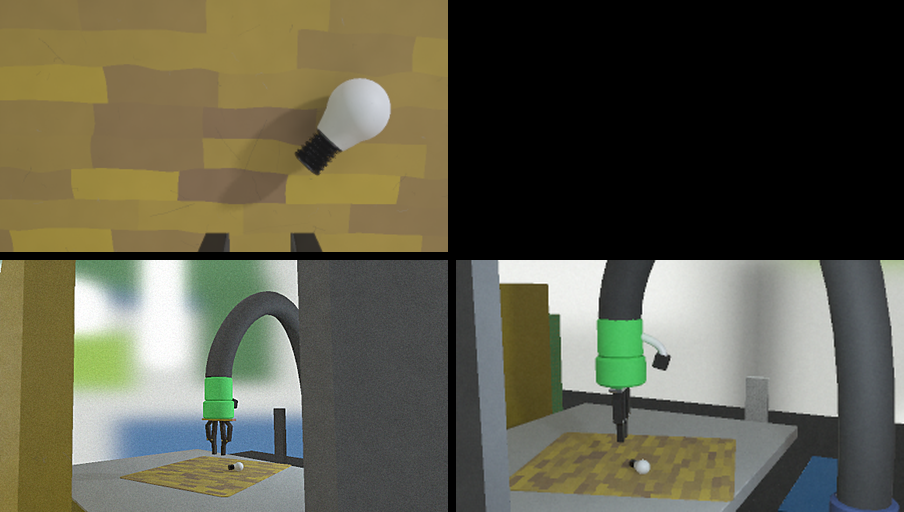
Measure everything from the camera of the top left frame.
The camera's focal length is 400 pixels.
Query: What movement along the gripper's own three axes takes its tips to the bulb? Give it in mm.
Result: 31 mm right, 38 mm up and 26 mm forward, gripper frame.
